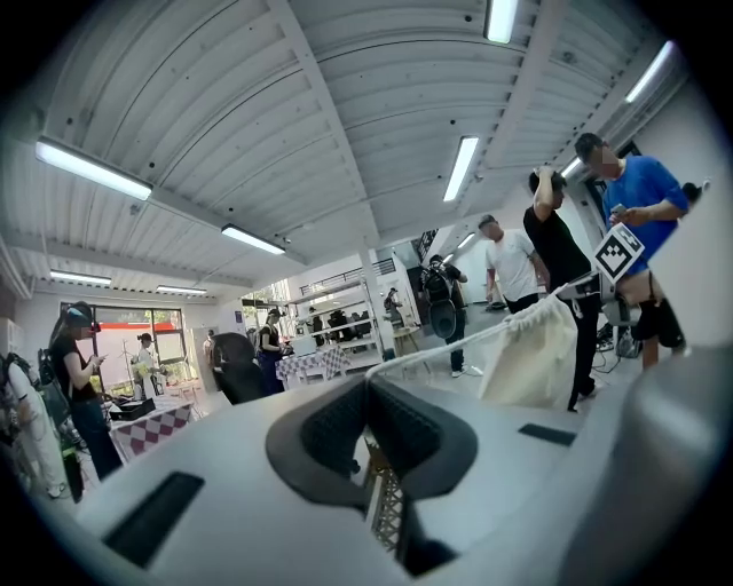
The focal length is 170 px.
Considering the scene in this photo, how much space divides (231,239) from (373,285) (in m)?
2.93

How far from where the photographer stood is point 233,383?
68.9 cm

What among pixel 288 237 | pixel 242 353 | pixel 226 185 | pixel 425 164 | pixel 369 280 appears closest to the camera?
pixel 242 353

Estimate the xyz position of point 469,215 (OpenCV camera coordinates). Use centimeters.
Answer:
(256.1, -186.8, 364.7)

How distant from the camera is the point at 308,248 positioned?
368.9 centimetres

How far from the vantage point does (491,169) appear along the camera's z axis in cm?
208.1

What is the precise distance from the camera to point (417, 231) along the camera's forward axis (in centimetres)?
379.2

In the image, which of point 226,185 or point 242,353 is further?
point 226,185

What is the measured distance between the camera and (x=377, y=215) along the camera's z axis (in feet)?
10.34

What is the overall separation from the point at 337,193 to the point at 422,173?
4.304ft

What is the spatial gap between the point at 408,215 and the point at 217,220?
3.37m

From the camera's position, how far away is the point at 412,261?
5.58 meters

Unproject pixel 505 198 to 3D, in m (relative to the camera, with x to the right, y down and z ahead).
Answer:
(3.455, -2.288, 3.213)

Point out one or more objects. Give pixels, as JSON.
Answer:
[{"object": "bag", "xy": [529, 358]}, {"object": "cord", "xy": [447, 349]}]

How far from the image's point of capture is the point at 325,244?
146.40 inches

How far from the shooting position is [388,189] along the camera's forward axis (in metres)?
2.47

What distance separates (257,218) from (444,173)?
299.1 cm

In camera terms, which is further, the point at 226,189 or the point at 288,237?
the point at 288,237
